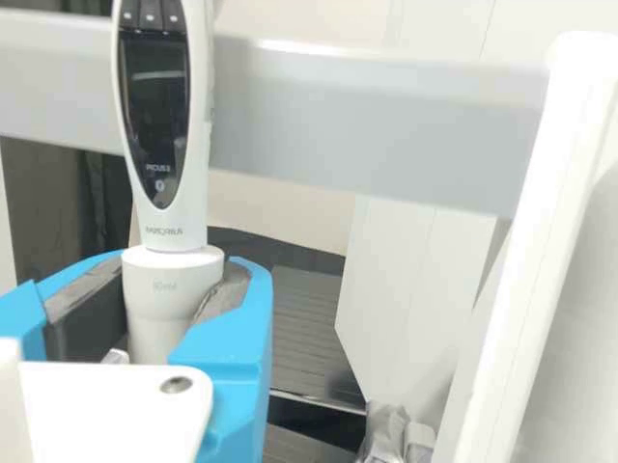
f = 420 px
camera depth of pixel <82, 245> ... 1.137 m
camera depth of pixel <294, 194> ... 1.036 m
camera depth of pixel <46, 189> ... 1.026 m
